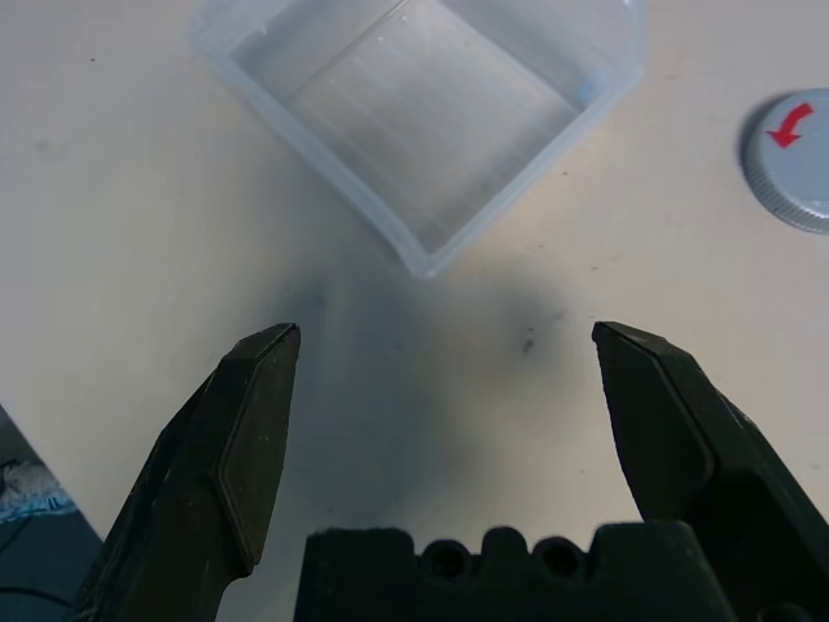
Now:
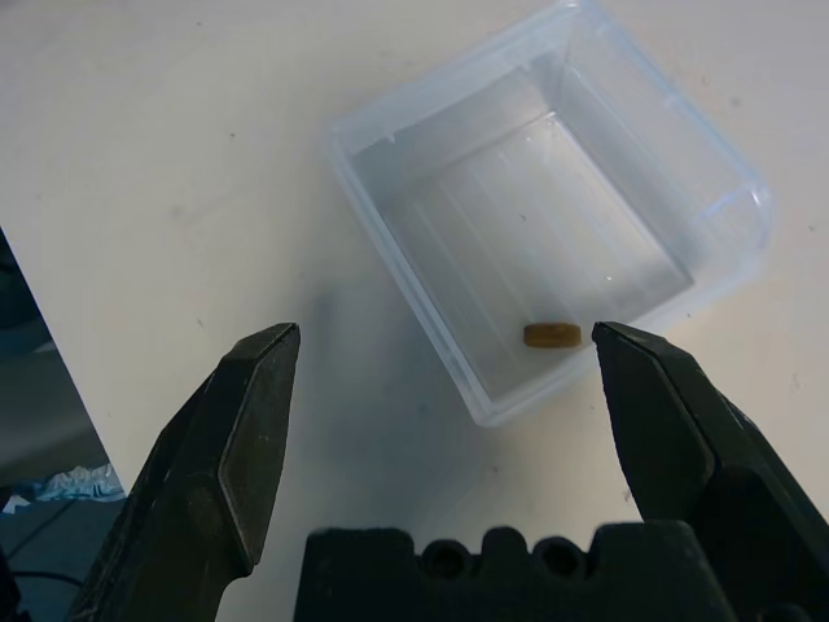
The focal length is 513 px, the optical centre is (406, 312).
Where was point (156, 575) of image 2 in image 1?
on the gripper
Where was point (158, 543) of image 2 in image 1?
on the gripper
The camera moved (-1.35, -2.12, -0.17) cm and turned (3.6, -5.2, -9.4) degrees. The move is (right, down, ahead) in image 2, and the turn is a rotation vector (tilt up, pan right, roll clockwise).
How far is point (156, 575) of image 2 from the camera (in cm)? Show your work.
Same point in image 1: it moves with the camera, so can't triangulate
Depth ~ 6.8 cm
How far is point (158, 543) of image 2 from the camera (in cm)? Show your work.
Same point in image 1: it moves with the camera, so can't triangulate
Depth ~ 6.8 cm
